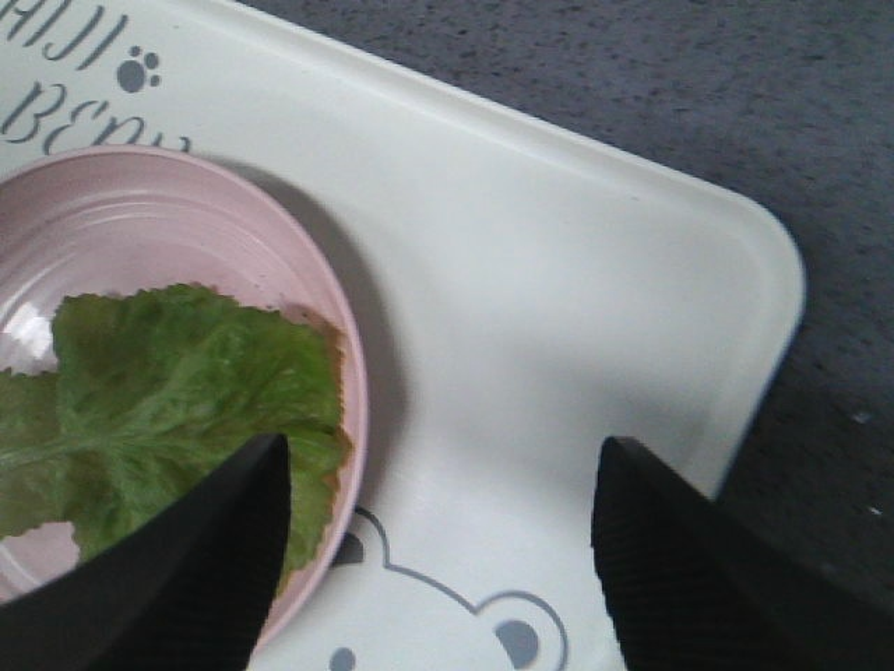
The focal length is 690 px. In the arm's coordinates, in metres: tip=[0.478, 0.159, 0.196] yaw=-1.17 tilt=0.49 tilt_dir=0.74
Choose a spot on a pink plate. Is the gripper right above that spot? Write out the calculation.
Pink plate: pixel (104, 220)
Spot straight below the gripper: (500, 432)
Error right in the image ≈ -0.161 m
Error up in the image ≈ 0.080 m
Image right, in the arm's axes = (cos(yaw), sin(yaw)) = (cos(-1.17), sin(-1.17)) = (0.390, -0.921)
Image up, in the arm's axes = (-sin(yaw), cos(yaw)) = (0.921, 0.390)
Move = error right × image right + error up × image up = -0.161 × (0.390, -0.921) + 0.080 × (0.921, 0.390) = (0.011, 0.179) m
New position = tip + move = (0.478, 0.159) + (0.011, 0.179) = (0.489, 0.338) m
Distance to move = √(0.011² + 0.179²) = 0.179 m
Lined up (within 0.02 m)? 0.179 ≥ 0.02, so no
